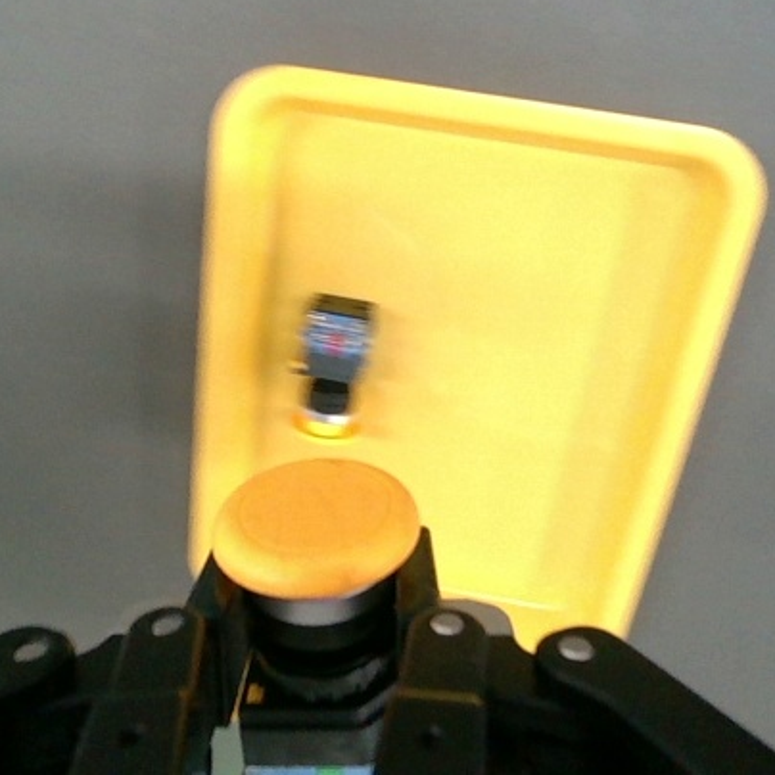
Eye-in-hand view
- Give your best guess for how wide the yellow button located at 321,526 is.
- About 3.7 centimeters.
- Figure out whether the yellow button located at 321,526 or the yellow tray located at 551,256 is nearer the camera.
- The yellow button.
